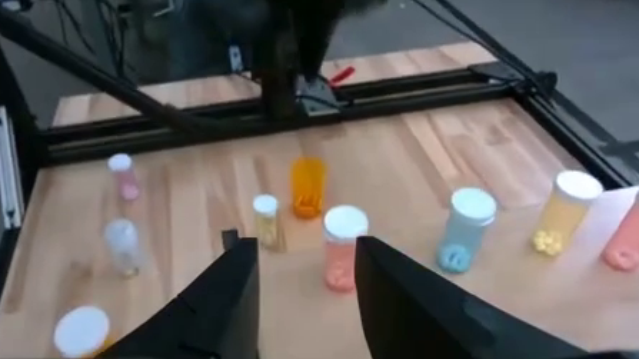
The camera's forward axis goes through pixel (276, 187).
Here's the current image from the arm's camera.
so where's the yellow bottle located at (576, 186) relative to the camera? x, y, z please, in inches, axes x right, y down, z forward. [7.6, 0.1, 11.5]
